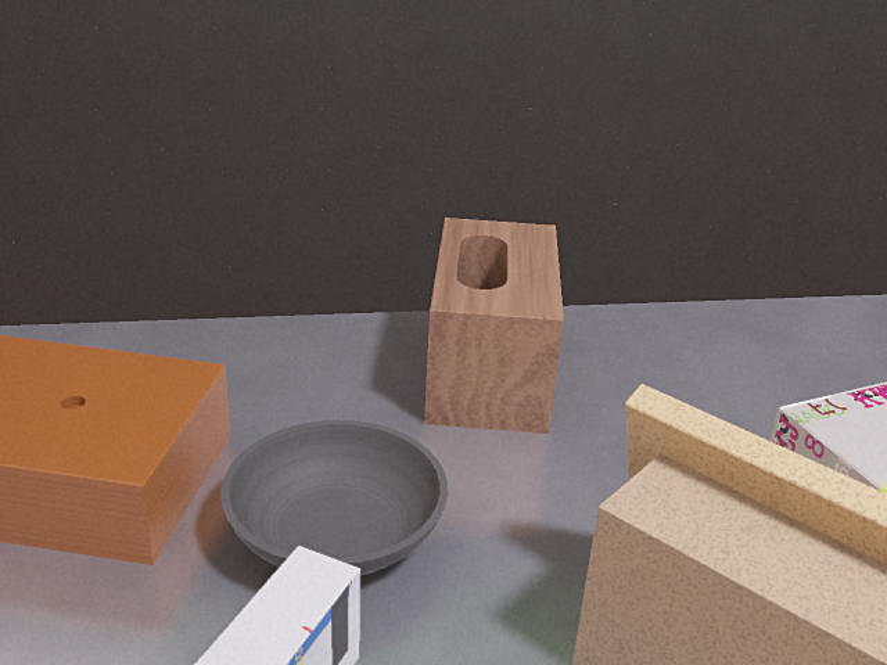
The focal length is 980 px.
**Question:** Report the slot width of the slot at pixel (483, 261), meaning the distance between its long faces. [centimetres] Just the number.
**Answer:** 2.3

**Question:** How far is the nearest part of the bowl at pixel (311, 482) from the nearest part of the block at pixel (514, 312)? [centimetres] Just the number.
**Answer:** 3.9

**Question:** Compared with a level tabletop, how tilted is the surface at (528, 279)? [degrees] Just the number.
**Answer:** 0

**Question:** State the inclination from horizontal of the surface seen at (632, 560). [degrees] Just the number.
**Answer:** 90

